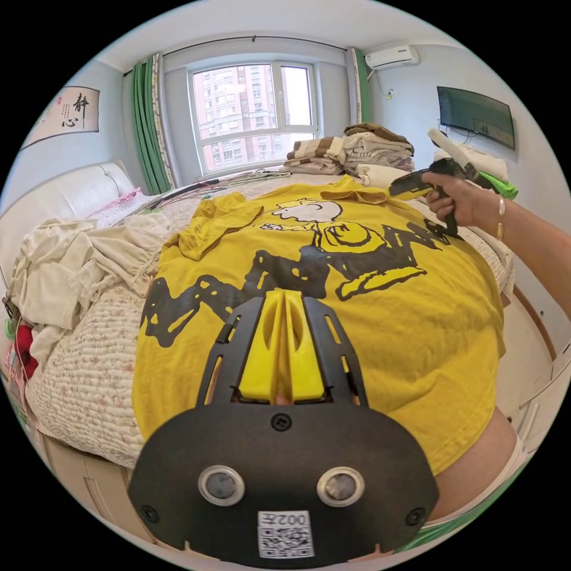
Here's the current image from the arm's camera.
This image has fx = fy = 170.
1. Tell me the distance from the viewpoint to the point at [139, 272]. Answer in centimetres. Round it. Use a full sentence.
Measured from the camera, the point at [139, 272] is 21 cm away.
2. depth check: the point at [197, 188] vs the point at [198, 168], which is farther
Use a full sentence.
Of the point at [197, 188] and the point at [198, 168], the one sitting further away is the point at [198, 168].
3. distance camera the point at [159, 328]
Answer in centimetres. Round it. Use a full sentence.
The distance from the camera to the point at [159, 328] is 13 cm.
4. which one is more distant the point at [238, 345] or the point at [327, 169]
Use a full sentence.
Measured from the camera, the farther of the point at [238, 345] and the point at [327, 169] is the point at [327, 169].
